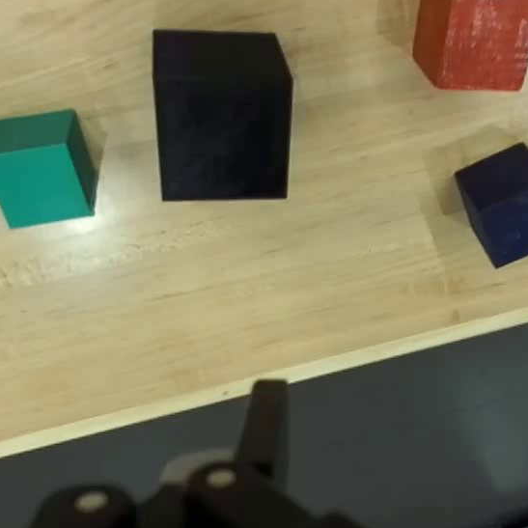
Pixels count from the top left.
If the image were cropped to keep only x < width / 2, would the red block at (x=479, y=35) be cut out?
yes

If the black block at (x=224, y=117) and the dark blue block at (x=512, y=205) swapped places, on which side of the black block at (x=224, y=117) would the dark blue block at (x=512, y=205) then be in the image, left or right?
left

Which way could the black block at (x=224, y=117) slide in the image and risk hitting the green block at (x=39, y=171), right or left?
left

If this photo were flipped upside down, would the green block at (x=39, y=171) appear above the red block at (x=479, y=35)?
yes

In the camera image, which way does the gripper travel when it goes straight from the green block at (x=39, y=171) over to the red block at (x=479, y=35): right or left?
right

